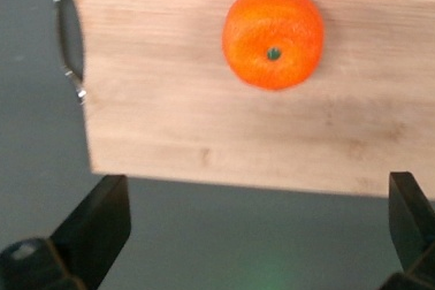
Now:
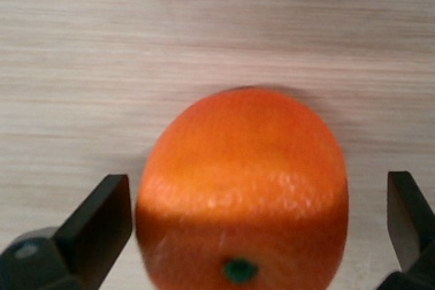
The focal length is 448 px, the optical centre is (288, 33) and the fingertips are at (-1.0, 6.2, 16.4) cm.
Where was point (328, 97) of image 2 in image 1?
out of view
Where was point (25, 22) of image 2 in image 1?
out of view
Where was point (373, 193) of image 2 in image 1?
[339, 52]
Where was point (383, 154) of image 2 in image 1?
[344, 28]
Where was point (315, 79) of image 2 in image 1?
out of view
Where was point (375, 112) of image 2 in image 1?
[340, 3]
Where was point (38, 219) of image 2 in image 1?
[152, 64]
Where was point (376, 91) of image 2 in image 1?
out of view
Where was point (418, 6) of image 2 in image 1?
out of view
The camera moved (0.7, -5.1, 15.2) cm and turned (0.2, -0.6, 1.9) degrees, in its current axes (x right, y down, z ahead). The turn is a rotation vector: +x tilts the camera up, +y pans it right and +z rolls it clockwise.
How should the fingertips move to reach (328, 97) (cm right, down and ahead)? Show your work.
Match in image 1: out of view, so can't triangulate
Depth ≈ 16.3 cm
Right of the camera = (x - centre x) × depth / focal length = (328 - 288) × 16.3 / 448 = 1.5 cm
Down from the camera = (y - centre y) × depth / focal length = (97 - 33) × 16.3 / 448 = 2.3 cm
Offset = (right, down, depth) - fingertips = (1.5, 2.3, 16.3) - (-1.0, 6.2, 16.4) = (2.5, -3.9, -0.1) cm
Would the fingertips close on that exact spot? no
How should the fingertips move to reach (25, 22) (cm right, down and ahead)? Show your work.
Match in image 1: out of view, so can't triangulate
Depth ≈ 15.7 cm
Right of the camera = (x - centre x) × depth / focal length = (25 - 288) × 15.7 / 448 = -9.2 cm
Down from the camera = (y - centre y) × depth / focal length = (22 - 33) × 15.7 / 448 = -0.4 cm
Offset = (right, down, depth) - fingertips = (-9.2, -0.4, 15.7) - (-1.0, 6.2, 16.4) = (-8.2, -6.6, -0.7) cm
Would the fingertips close on that exact spot? no
